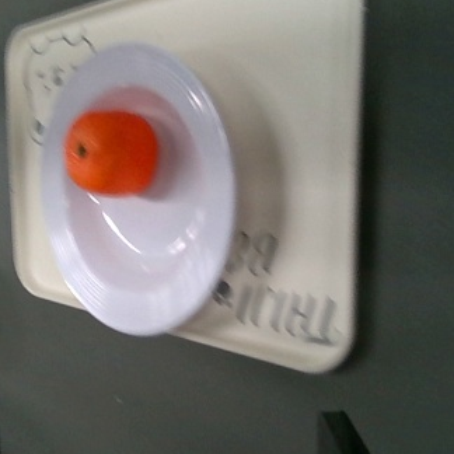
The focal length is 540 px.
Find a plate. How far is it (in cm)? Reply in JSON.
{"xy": [166, 279], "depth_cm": 43.5}
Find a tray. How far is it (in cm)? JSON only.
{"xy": [304, 111], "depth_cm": 34.4}
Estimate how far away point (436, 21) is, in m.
0.288
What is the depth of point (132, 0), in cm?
42.6
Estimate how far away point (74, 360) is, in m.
0.547
